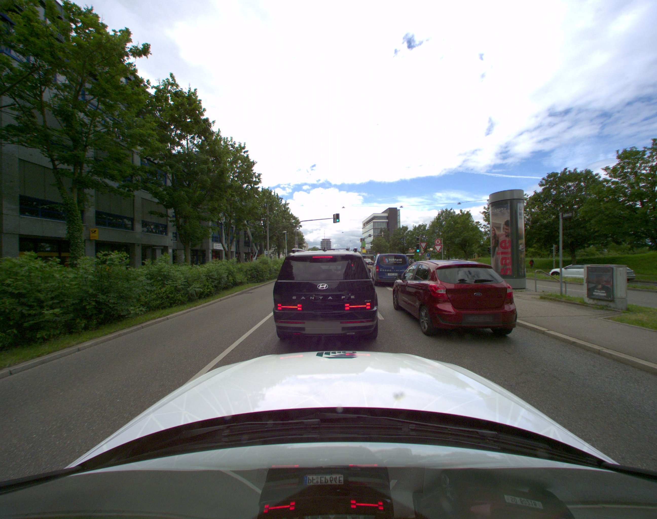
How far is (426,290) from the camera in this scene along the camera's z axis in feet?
16.1

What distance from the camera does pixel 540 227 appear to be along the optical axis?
100ft

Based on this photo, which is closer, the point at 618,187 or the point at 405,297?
the point at 405,297

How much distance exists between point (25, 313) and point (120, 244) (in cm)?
2061

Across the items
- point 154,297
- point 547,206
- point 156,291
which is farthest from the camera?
point 547,206

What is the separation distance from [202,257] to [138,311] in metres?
34.9

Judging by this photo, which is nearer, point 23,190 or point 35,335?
point 35,335

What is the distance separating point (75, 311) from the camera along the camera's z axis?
536cm

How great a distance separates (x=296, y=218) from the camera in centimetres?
5660

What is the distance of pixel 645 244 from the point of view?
21581mm

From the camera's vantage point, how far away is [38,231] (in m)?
12.8

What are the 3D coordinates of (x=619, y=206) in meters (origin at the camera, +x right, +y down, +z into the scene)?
(23.96, -4.27, 20.55)

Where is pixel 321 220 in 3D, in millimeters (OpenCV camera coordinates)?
(-1331, -4177, 27338)

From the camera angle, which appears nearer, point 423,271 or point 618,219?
point 423,271

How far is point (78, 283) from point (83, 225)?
28.0 feet

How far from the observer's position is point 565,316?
19.2ft

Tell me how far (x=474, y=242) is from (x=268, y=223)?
3594cm

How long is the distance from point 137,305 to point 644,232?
36.6 meters

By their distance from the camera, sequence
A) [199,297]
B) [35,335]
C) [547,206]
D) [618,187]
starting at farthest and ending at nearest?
[547,206] > [618,187] > [199,297] > [35,335]

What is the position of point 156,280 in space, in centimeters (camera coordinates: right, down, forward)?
(-602, 74, 836)

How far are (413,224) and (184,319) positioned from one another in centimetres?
5788

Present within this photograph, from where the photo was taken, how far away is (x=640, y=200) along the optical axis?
2150 cm

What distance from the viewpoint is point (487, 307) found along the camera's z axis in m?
4.32
